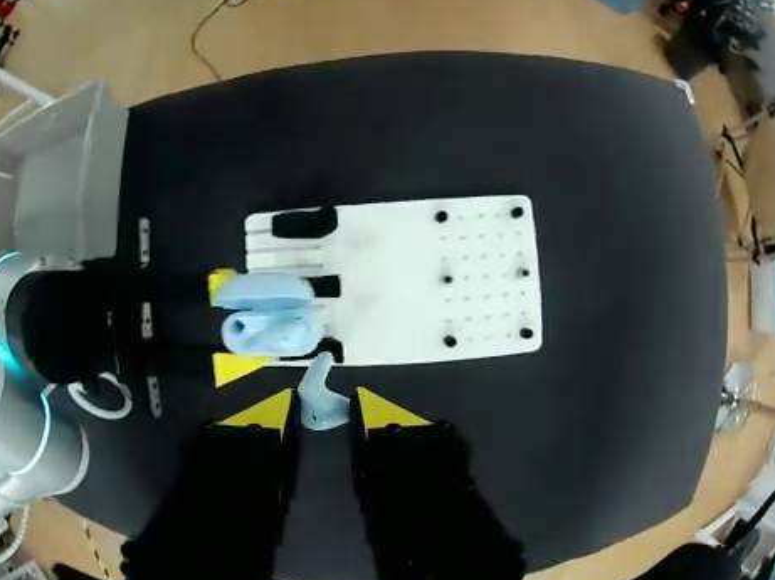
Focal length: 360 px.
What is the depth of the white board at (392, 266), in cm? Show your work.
True size ≈ 15.6 cm
Opposite edges: (388, 204), (399, 363)
Apparent size = √((399 − 388)² + (363 − 204)²) = 159 px
Distance from the camera = focal length × true size ÷ apparent size = 360 × 15.6 ÷ 159 = 35.3 cm
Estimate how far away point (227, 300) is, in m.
0.17
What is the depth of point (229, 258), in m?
0.37
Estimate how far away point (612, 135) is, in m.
0.32
